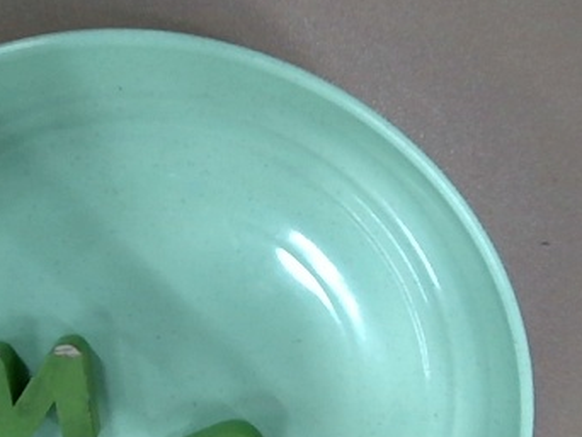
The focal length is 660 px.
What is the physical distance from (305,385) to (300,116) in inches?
2.89

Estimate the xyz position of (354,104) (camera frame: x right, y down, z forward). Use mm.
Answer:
(14, -25, 148)

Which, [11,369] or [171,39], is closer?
[171,39]

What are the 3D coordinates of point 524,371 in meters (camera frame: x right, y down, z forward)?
(0.057, 0.038, 0.160)

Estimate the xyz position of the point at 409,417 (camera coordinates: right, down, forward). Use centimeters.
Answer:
(3.3, 5.6, 18.0)

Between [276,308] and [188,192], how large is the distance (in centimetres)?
3.9

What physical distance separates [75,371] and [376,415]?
0.273 feet

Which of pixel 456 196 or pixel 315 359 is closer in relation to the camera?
pixel 456 196

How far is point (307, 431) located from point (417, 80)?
99 mm

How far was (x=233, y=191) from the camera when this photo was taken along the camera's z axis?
17.0 cm

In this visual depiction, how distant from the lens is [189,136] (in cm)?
16.3

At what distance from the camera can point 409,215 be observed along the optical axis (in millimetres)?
165

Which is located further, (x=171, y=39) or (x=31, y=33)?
(x=31, y=33)

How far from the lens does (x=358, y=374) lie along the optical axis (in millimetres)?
180

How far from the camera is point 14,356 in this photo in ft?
0.559

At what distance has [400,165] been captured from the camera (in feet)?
0.511

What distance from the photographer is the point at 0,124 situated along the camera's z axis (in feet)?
0.506

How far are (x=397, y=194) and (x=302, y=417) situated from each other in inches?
2.67

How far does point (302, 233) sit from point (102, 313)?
0.057 metres

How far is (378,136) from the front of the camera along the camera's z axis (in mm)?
152

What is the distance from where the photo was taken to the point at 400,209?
0.542 ft
